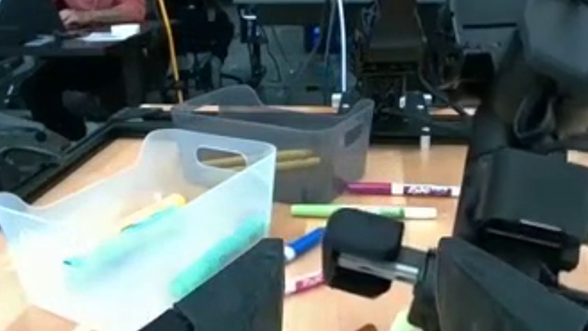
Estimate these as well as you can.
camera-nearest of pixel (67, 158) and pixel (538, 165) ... Pixel (538, 165)
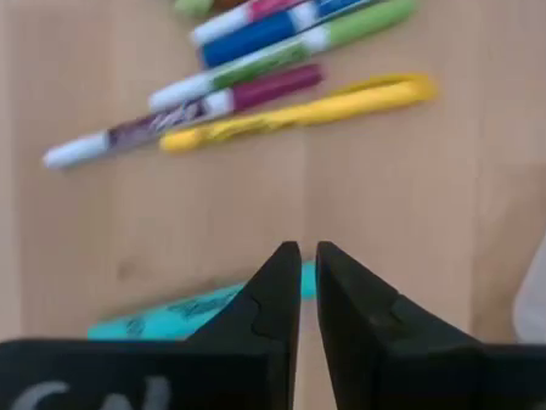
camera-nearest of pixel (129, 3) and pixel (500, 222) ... Pixel (129, 3)
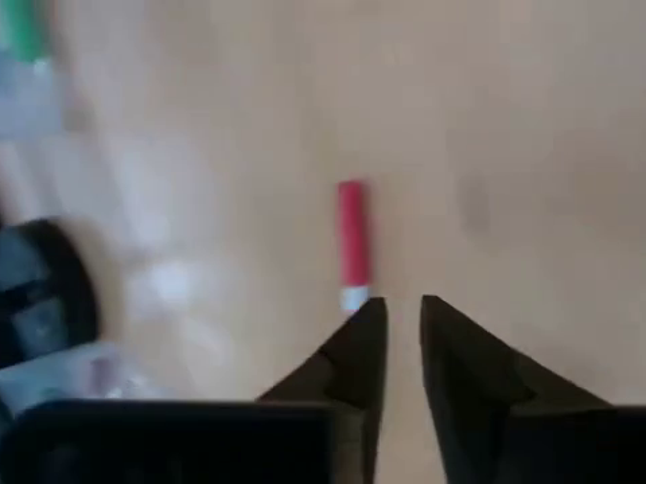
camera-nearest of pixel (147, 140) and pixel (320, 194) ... Pixel (320, 194)
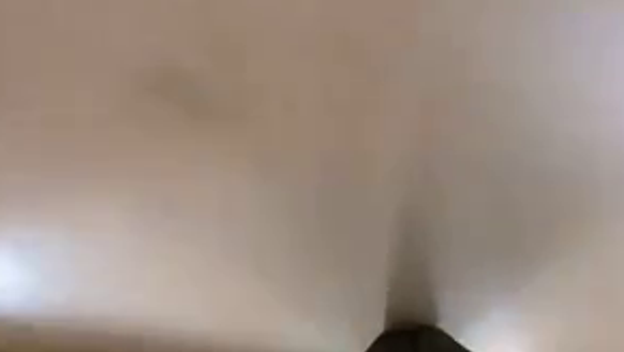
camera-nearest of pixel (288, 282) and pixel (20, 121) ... Pixel (20, 121)
